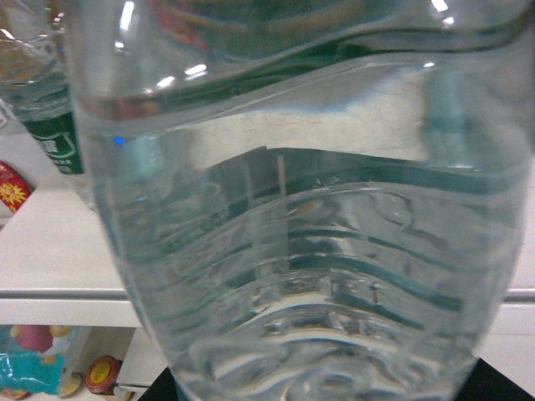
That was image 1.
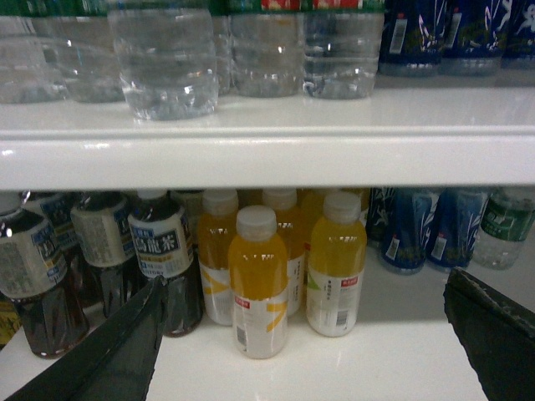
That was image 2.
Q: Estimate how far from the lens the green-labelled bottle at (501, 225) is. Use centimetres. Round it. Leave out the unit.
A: 51
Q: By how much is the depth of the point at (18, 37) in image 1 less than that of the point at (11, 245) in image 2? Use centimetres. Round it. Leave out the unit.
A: 9
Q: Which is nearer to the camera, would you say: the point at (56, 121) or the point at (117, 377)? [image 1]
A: point at (56, 121)
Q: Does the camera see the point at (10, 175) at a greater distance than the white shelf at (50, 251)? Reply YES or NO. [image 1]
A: YES
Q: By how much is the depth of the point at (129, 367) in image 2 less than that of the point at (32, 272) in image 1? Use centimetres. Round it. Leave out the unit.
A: 23
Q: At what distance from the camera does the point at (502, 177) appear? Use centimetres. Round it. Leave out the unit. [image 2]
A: 20
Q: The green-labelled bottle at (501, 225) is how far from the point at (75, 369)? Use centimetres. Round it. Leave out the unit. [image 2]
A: 59
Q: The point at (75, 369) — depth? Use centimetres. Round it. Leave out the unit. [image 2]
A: 6
